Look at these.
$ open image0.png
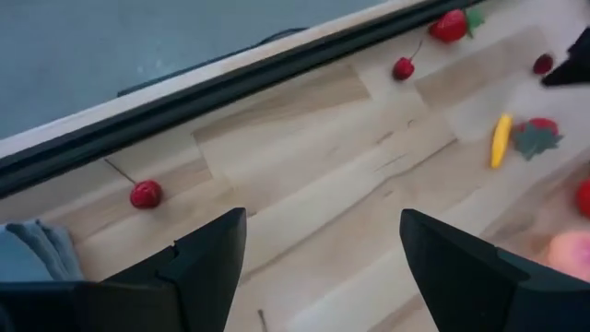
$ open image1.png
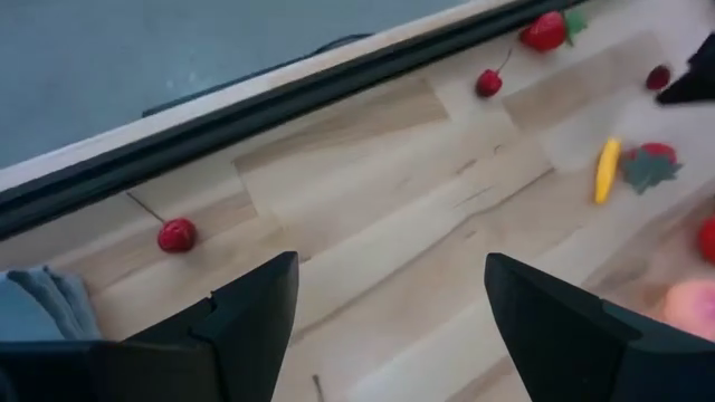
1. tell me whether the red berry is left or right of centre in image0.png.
right
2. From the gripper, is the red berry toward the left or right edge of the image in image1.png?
right
